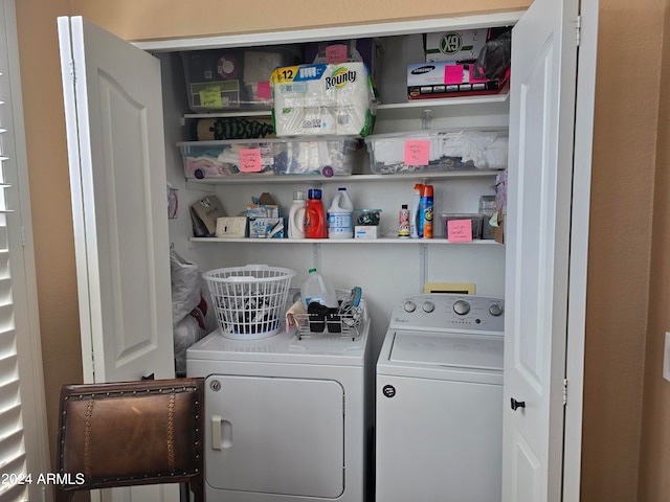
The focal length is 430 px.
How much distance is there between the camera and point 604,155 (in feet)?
4.21

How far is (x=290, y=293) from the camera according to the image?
2.41 m

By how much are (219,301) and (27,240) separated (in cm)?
83

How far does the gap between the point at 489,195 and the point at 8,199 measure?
200 cm

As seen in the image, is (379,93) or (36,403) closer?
(36,403)

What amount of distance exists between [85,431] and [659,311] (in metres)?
1.63

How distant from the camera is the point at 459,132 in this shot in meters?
1.91

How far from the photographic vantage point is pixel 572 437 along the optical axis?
3.23 ft

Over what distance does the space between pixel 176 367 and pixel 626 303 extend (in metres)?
1.78

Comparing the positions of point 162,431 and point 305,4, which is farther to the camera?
point 305,4

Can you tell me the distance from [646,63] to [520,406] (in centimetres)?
106

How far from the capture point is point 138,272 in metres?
1.50

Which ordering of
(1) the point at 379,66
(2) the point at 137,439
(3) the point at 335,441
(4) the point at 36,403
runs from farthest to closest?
1. (1) the point at 379,66
2. (3) the point at 335,441
3. (4) the point at 36,403
4. (2) the point at 137,439

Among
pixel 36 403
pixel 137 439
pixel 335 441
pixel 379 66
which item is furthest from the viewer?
pixel 379 66

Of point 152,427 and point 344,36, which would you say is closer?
point 152,427

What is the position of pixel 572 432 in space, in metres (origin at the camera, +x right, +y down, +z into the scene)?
(0.54, 0.42, 0.98)

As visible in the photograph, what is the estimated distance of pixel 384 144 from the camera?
6.54ft

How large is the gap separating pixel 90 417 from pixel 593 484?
60.5 inches

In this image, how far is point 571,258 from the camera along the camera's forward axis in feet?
3.15

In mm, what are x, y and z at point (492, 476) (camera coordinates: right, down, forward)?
(599, 858, 1633)

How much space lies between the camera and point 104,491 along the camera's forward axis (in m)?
1.38

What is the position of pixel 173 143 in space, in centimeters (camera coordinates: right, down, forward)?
(-82, -54, 217)

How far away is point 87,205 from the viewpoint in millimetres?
1270
